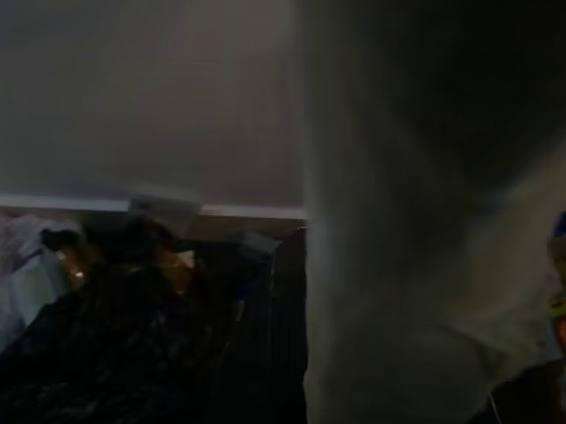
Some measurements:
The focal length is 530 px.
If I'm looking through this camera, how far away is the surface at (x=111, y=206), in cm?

roughly 70.2 cm

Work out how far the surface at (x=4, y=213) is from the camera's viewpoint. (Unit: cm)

roughly 68.2 cm

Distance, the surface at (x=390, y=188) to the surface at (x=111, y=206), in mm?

roughly 690 mm

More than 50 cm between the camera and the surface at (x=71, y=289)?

yes

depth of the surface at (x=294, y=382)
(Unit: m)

roughly 0.068 m

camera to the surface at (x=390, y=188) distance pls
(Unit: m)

roughly 0.054 m

